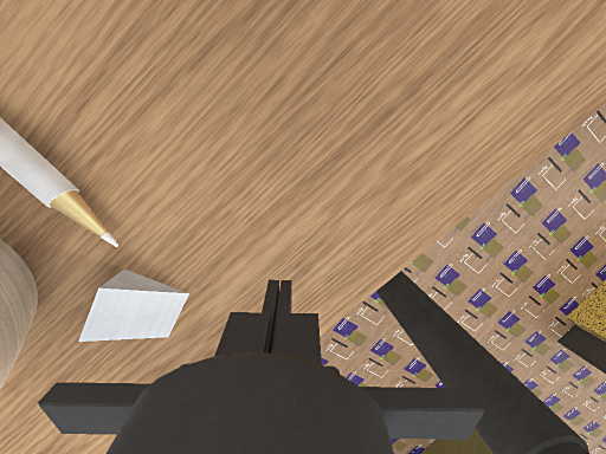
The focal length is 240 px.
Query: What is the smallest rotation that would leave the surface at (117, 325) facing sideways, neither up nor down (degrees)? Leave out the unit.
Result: 61
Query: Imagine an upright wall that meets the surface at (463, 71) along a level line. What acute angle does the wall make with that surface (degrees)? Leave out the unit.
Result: 90
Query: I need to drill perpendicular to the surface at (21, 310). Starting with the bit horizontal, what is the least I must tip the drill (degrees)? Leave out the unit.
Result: 28
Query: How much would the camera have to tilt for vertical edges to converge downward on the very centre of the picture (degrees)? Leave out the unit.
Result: 18
